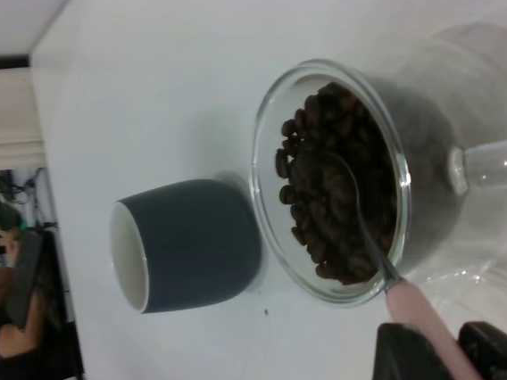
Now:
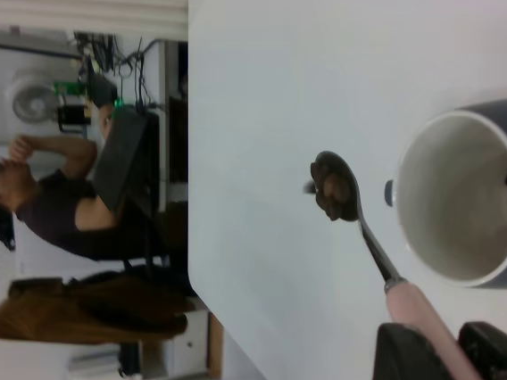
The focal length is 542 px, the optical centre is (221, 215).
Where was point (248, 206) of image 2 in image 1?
[106, 296]
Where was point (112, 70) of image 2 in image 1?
[13, 198]
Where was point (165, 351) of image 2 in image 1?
out of view
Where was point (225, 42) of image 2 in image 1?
[68, 166]
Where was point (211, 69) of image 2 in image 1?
[65, 188]
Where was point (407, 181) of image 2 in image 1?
[113, 252]
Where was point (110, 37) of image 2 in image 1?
[8, 171]
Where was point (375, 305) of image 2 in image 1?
[181, 352]
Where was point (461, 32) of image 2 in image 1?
[169, 144]
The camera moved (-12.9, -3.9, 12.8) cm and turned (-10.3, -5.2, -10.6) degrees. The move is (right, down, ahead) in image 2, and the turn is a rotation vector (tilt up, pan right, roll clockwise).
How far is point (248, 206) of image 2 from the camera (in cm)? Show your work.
In image 1: (106, 296)
Lens distortion: small
Without the rotation = (106, 296) rotated by (10.3, 5.2, 10.6) degrees = (153, 180)
Shift in x = 153 - 248 = -95 px
Pixels from centre = 153 - 221 = -68 px
Depth = (focal length * move right - pixels from centre * move ahead) / shift = (542 * (-12.9) - (-68) * 12.8) / (-95) = (-6991.8 - (-870.4)) / (-95) = -6121.4 / (-95) = 64.4 cm
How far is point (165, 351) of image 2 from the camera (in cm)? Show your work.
In image 1: out of view, so can't triangulate
Estimated depth: about 300.3 cm
